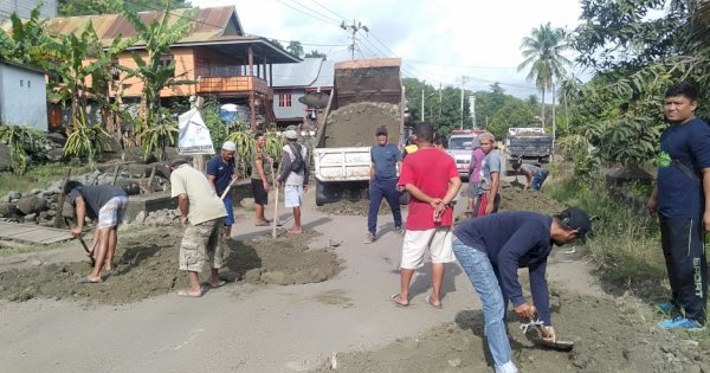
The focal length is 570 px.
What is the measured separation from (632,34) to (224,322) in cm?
592

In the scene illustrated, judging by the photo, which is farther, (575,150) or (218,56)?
(218,56)

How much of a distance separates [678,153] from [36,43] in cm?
2075

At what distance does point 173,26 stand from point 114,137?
5580mm

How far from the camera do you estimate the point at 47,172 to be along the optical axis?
15.0 m

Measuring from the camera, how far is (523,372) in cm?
382

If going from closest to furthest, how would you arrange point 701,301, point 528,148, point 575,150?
point 701,301 → point 575,150 → point 528,148

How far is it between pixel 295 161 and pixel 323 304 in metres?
3.96

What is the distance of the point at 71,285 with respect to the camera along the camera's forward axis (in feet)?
21.1

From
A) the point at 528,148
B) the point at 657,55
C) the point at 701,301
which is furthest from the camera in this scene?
the point at 528,148

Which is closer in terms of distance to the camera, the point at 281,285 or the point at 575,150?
the point at 281,285

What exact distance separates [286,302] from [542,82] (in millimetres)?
56672

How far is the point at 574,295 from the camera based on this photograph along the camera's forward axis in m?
5.70

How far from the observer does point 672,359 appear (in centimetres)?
372

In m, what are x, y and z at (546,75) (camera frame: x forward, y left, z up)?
(57.72, -19.26, 11.21)

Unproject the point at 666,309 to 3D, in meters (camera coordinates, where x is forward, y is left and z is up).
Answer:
(4.85, -2.64, -1.04)

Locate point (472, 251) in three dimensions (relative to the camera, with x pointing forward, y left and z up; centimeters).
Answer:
(390, -80, -44)

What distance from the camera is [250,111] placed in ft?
99.9

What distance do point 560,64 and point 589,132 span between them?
54.8 m

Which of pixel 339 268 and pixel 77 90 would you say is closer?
pixel 339 268

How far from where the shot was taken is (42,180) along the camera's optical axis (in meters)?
14.4

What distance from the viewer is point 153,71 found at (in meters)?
19.6

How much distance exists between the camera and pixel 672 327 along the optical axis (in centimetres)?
443
